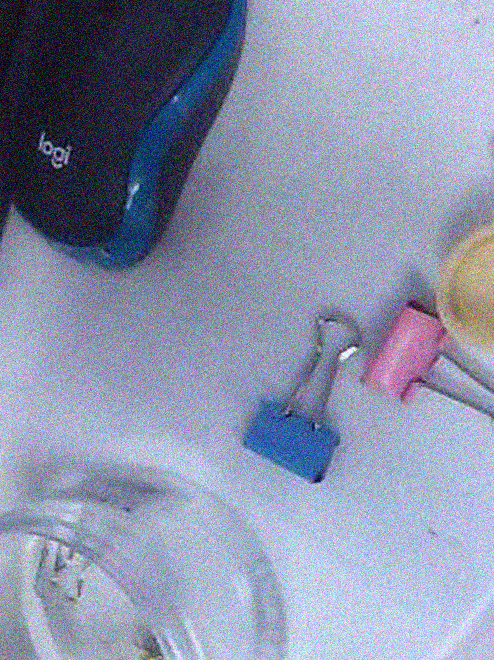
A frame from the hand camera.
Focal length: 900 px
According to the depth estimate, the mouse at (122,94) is 10.1in from the camera.
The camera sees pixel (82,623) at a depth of 12.5in.
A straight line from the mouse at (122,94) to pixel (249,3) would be 1.9in long.
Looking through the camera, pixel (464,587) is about 10.2in away.
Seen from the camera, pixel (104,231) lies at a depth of 10.6in.
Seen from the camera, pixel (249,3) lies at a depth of 10.8in.
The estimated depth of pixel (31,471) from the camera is 12.7in.
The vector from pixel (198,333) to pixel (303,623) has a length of 3.9in.
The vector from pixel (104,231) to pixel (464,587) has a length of 5.8in.
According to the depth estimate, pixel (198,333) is 11.4in from the camera.
